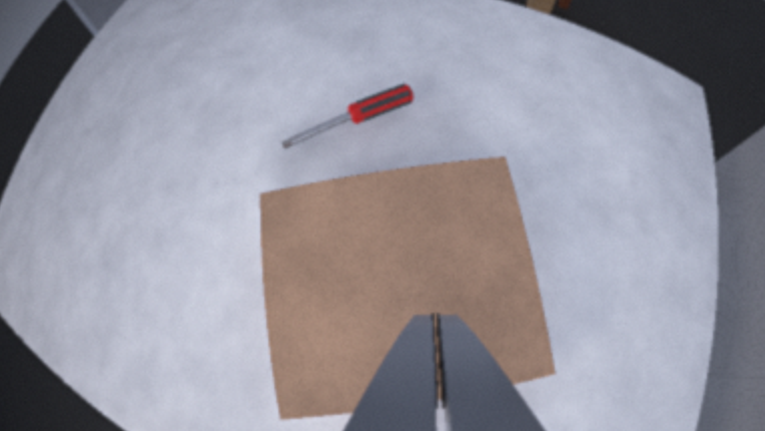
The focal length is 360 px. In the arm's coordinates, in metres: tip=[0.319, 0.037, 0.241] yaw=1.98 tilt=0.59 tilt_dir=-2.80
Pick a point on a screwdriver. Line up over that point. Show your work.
Screwdriver: at (361, 111)
Spot straight below the gripper: (421, 337)
Error right in the picture ≈ -0.056 m
Error up in the picture ≈ 0.215 m
Picture right, in the arm's axes = (cos(yaw), sin(yaw)) = (cos(1.98), sin(1.98)) = (-0.398, 0.917)
Picture up, in the arm's axes = (-sin(yaw), cos(yaw)) = (-0.917, -0.398)
Move = error right * picture right + error up * picture up = -0.056 * (-0.398, 0.917) + 0.215 * (-0.917, -0.398) = (-0.175, -0.137) m
New position = tip + move = (0.319, 0.037) + (-0.175, -0.137) = (0.144, -0.100) m
Distance to move = sqrt((-0.175)^2 + (-0.137)^2) = 0.222 m
Lined up already (within 0.02 m)? 0.222 >= 0.02, so no
